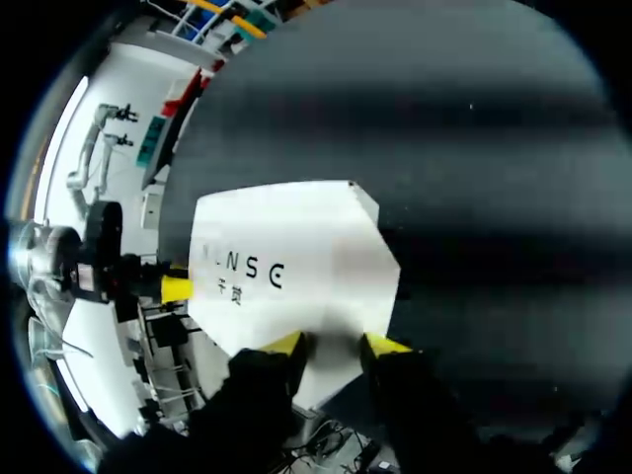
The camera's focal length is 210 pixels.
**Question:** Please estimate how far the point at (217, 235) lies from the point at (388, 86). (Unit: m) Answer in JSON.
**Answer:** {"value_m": 0.206}

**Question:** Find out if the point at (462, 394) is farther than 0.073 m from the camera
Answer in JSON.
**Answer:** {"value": true}

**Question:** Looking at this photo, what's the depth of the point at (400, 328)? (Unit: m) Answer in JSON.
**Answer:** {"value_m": 0.125}

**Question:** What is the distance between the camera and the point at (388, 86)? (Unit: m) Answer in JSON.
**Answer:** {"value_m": 0.132}

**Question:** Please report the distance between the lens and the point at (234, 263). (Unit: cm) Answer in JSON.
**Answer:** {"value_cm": 15.4}

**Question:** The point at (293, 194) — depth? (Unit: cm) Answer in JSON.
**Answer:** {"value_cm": 12.8}

